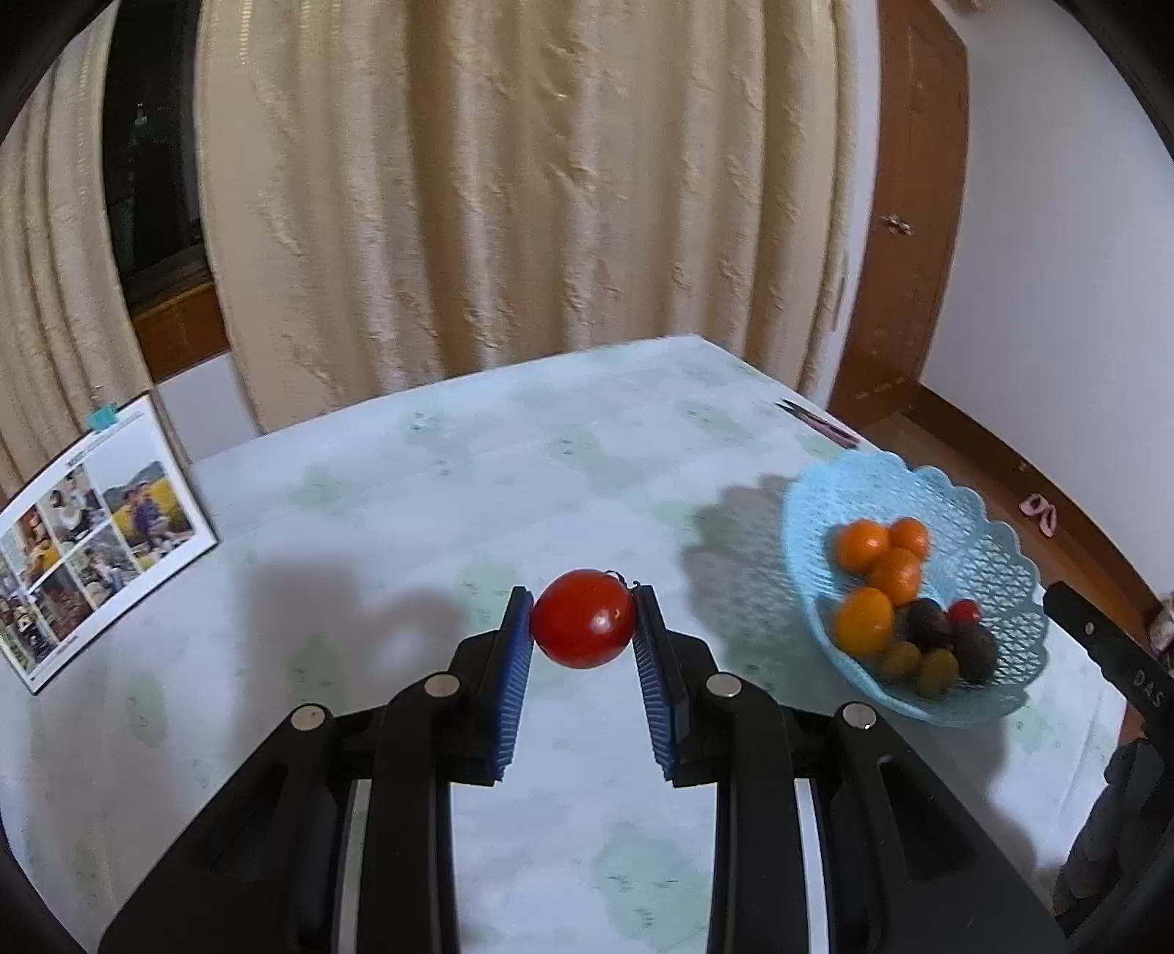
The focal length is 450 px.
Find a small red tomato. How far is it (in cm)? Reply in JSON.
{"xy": [585, 617], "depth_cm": 11.0}
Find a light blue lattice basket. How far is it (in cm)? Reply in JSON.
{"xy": [968, 558], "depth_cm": 24.6}
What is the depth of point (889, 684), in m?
0.201
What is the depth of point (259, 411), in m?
0.497
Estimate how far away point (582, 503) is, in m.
0.332
